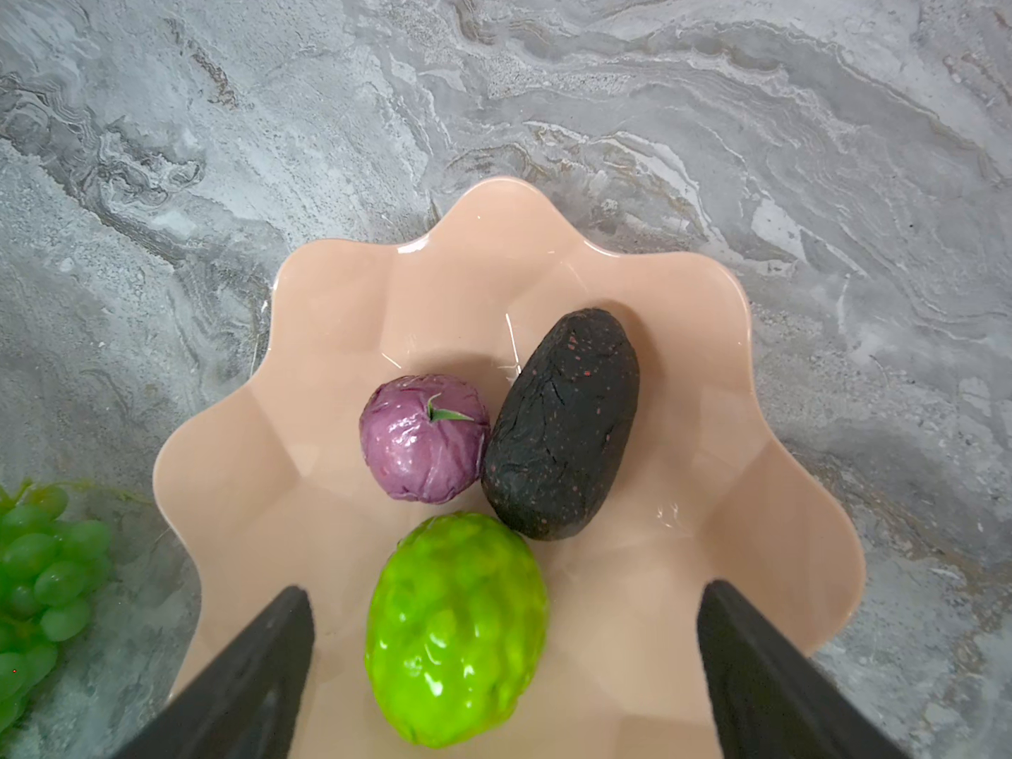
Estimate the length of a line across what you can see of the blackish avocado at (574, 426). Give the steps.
Actual span ≈ 4.9 cm
Edge pixels: (505, 400), (624, 446)
Span in the image = sqrt((624 - 505)^2 + (446 - 400)^2) = 128 px
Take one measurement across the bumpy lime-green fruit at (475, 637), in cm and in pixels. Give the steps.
Actual span ≈ 5.9 cm
Edge pixels: (371, 603), (538, 658)
Span in the image = sqrt((538 - 371)^2 + (658 - 603)^2) = 176 px
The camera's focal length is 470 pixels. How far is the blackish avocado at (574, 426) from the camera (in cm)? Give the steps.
Distance = focal length * actual span / span in the image = 470 * 4.9 / 128 = 18.0 cm
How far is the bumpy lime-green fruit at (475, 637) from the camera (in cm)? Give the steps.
Distance = focal length * actual span / span in the image = 470 * 5.9 / 176 = 15.8 cm
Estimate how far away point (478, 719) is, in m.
0.15
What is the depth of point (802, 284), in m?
0.24
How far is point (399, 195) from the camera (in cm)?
29.4
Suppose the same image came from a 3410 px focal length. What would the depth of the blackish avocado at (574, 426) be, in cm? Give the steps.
Distance = focal length * actual span / span in the image = 3410 * 4.9 / 128 = 130.5 cm
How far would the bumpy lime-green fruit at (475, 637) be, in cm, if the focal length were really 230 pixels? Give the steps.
Distance = focal length * actual span / span in the image = 230 * 5.9 / 176 = 7.7 cm
